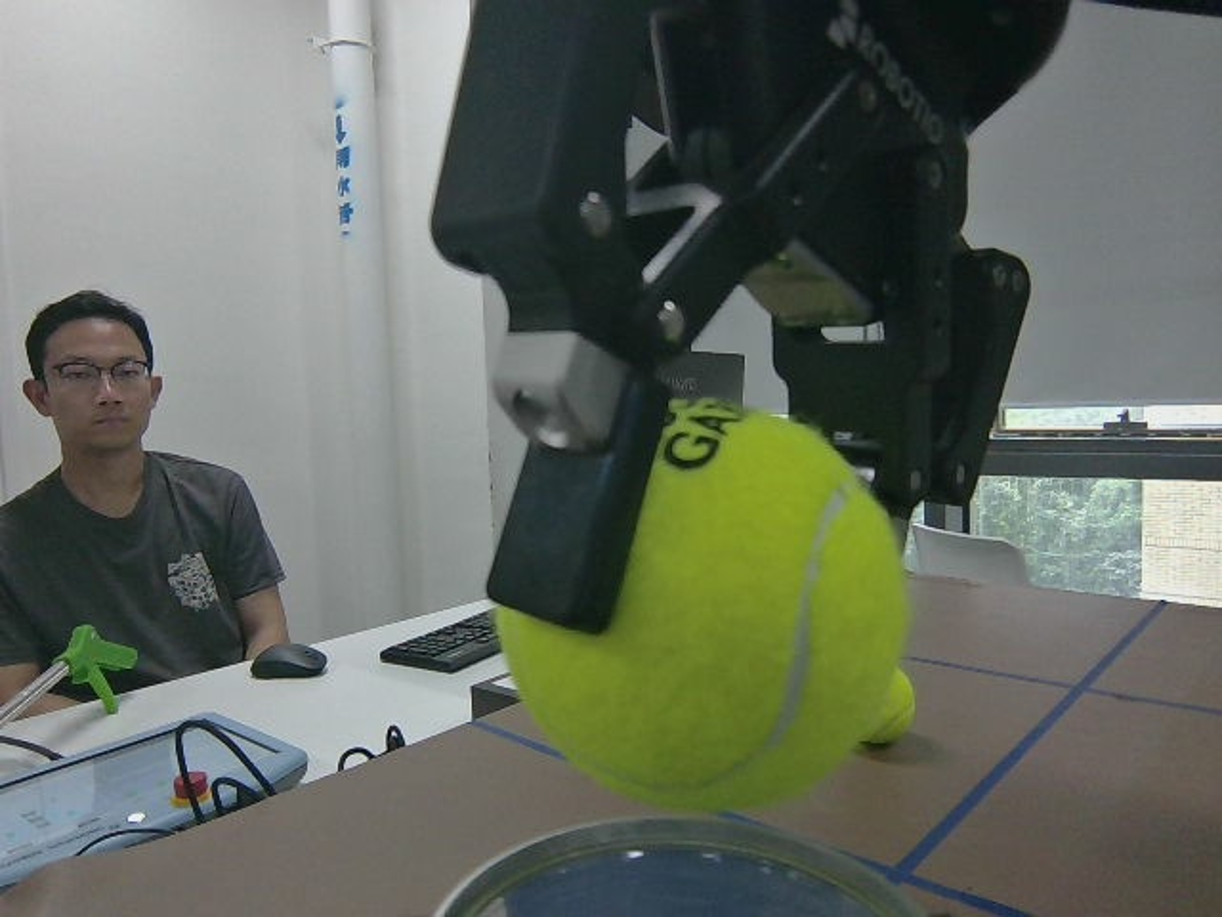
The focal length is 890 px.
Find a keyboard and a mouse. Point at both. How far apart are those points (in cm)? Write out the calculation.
Keyboard: pixel (451, 648), depth ≈ 131.2 cm
Mouse: pixel (287, 660), depth ≈ 125.5 cm
Offset across the image ≈ 22.2 cm
Depth offset = 131.2 - 125.5 = 5.7 cm
Distance = √(offset across the image² + depth offset²) = √(22.2² + 5.7²) = 22.9 cm
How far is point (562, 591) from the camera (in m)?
0.126
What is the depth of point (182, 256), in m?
2.393
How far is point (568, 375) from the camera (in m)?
0.124
